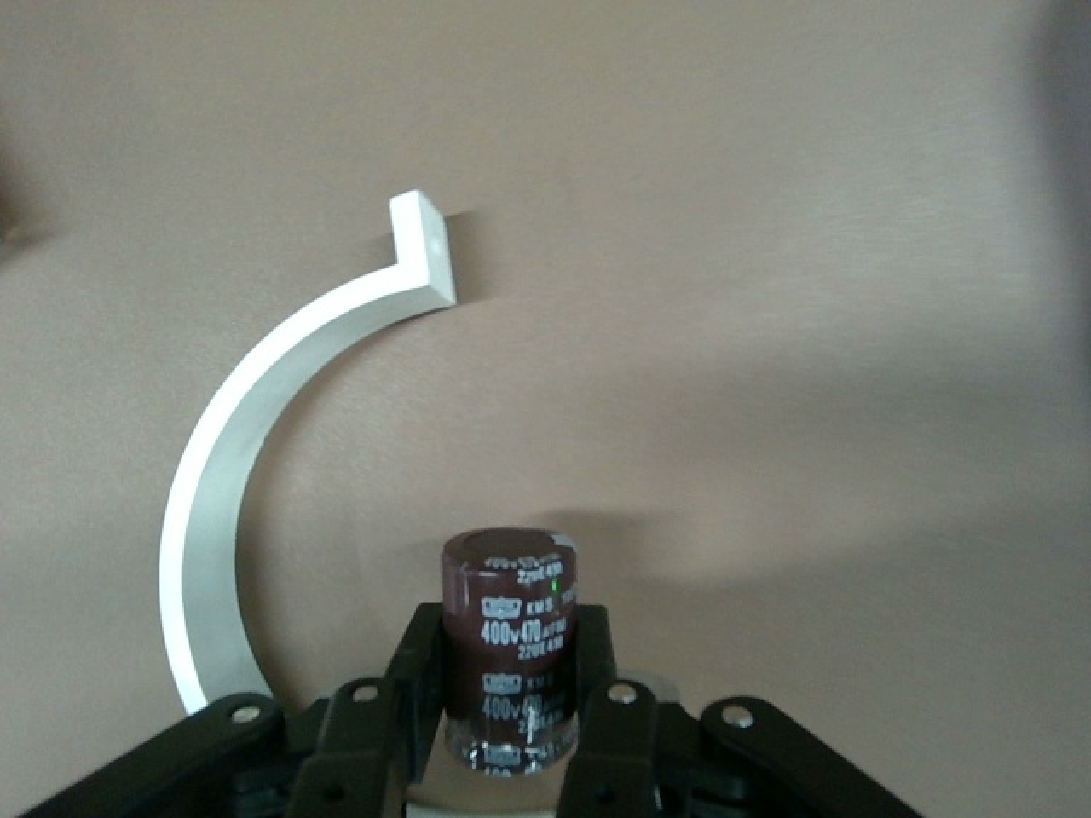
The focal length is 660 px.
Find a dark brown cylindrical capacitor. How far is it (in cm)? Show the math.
Pixel: (508, 578)
Edges: (508, 529), (508, 774)
Size in pixels = 774 - 529 = 245 px
Real size: about 5.1 cm
Depth = focal length * real size / size in pixels = 660 * 5.1 / 245 = 13.7 cm
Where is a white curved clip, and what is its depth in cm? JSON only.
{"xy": [210, 655], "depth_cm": 17.5}
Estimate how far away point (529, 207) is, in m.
0.184
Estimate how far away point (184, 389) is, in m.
0.193
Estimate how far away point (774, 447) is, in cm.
18.1
